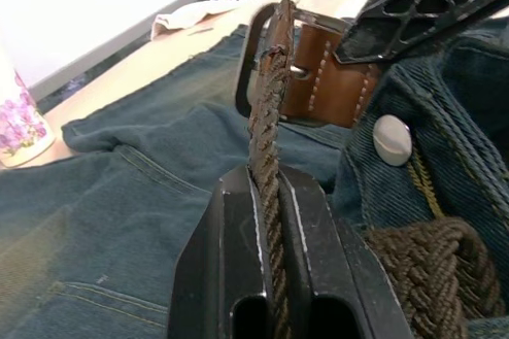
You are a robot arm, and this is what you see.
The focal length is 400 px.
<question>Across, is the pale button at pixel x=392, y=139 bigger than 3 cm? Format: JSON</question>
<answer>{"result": false}</answer>
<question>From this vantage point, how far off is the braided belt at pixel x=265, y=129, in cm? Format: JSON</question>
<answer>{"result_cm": 8.6}</answer>
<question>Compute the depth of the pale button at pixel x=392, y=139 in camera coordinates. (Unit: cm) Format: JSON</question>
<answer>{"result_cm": 13.1}</answer>
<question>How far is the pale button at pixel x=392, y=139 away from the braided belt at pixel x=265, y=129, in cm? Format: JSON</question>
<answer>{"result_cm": 6.4}</answer>
